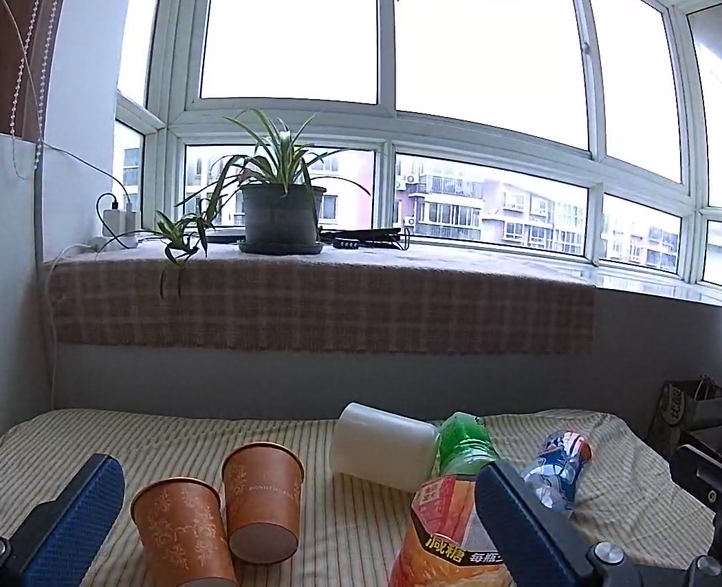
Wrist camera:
Note to self: check how much farther the potted plant at pixel [280, 214] is from the camera than the white jar at pixel [383, 445]. In meters, please. Tell me briefly.

By about 0.302 meters.

So how far away from us is the orange juice bottle at pixel [448, 569] in this picture, in meters? Tell me briefly.

0.197 meters or so.

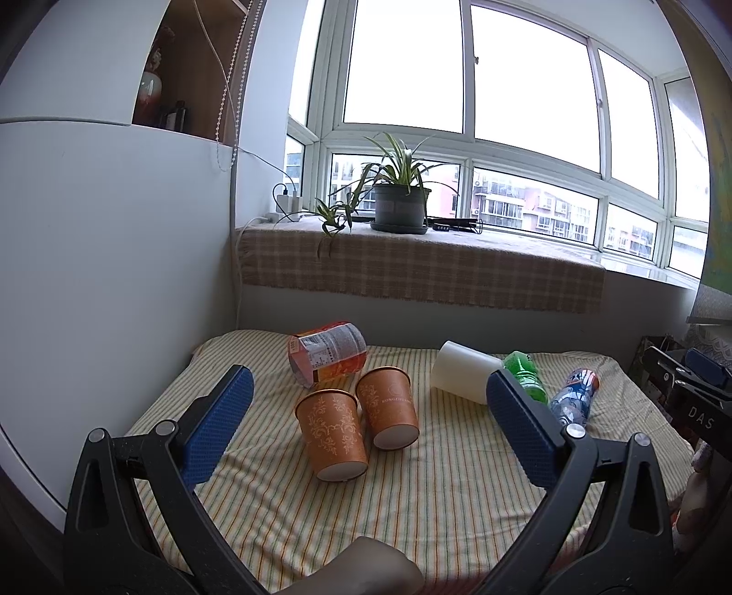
Note to self: check how much farther the point at [362, 422] is from the camera than the striped bed at pixel [458, 485]. In meters, please. Tell me briefly.

By about 0.083 meters.

So how far away from us is the orange can at pixel [327, 351] in this picture, in meters? Tell me briefly.

0.376 meters or so.

